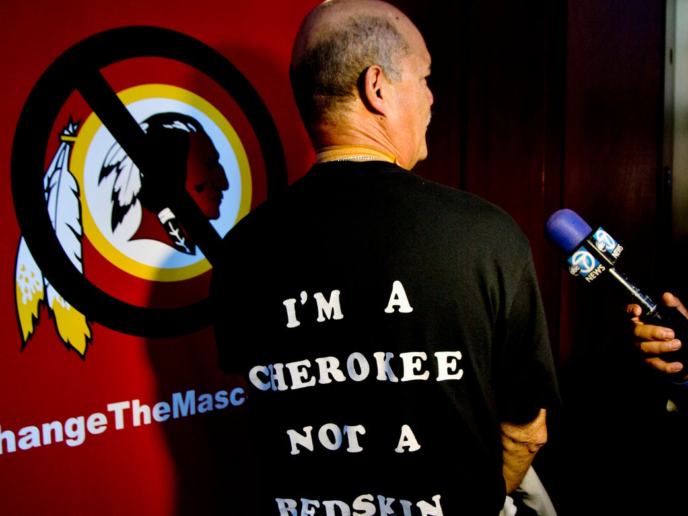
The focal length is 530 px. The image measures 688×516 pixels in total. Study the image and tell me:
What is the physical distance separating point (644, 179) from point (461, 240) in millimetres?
1361

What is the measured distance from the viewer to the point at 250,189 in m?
1.55

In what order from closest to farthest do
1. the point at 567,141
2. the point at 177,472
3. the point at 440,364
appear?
the point at 440,364, the point at 177,472, the point at 567,141

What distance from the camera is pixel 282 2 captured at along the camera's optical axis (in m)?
1.60

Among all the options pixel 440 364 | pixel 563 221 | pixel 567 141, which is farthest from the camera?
pixel 567 141

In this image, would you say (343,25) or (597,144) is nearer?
(343,25)

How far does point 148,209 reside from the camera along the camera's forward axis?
1.39 m

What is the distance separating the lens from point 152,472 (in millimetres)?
1380

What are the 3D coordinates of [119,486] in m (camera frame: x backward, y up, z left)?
(-1.33, -0.59, 0.58)

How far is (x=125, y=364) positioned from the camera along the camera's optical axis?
135 cm

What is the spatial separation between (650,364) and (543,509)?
468mm

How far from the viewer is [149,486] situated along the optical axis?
1.37 metres

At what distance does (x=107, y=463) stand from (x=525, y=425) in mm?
1023

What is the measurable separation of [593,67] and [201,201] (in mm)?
1439

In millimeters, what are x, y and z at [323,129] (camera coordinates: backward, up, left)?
(-1029, 247, 40)

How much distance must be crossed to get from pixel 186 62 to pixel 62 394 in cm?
91

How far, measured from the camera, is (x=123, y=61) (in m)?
1.34

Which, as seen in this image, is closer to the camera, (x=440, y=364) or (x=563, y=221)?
(x=440, y=364)

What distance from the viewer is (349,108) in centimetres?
101

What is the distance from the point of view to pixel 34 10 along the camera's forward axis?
1.23m

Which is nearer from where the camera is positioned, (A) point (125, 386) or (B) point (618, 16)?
(A) point (125, 386)

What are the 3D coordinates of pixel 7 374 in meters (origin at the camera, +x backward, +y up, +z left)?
(-1.19, -0.27, 0.78)

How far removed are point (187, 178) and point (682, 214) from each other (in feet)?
5.52
